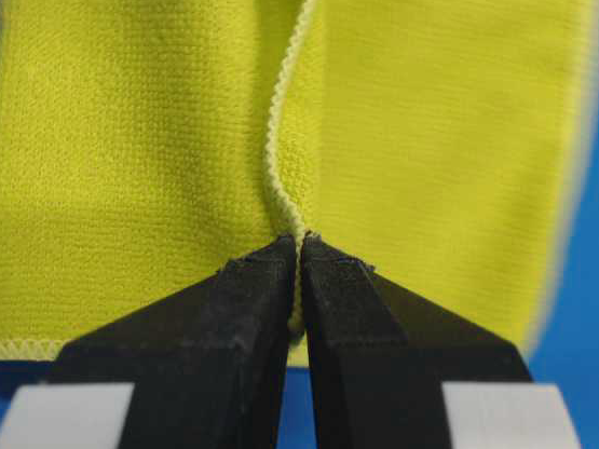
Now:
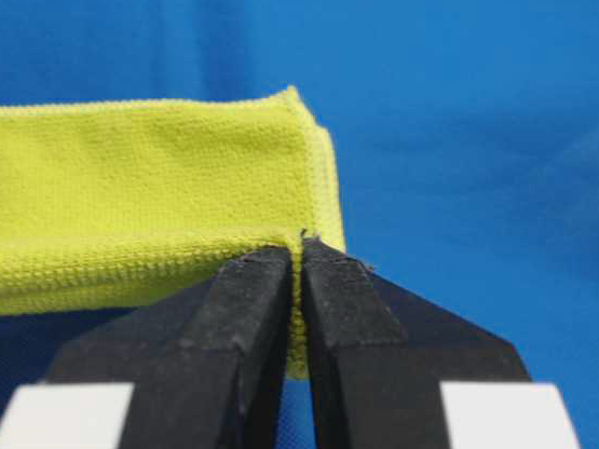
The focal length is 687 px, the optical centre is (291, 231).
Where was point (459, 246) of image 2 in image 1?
out of view
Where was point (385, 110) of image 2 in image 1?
out of view
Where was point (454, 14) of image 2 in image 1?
out of view
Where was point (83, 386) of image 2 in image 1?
on the gripper
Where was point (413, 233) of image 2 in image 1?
out of view
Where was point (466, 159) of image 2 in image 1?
out of view
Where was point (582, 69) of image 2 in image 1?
out of view
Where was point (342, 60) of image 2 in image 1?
out of view
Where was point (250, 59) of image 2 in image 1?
out of view
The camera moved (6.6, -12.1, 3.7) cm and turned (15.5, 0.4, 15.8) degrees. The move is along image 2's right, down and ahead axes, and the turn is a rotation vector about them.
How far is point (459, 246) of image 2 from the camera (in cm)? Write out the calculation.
Same point in image 1: out of view, so can't triangulate
Depth by eye ≈ 19.2 cm
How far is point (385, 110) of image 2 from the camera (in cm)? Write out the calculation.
Same point in image 1: out of view, so can't triangulate
Depth by eye ≈ 20.1 cm
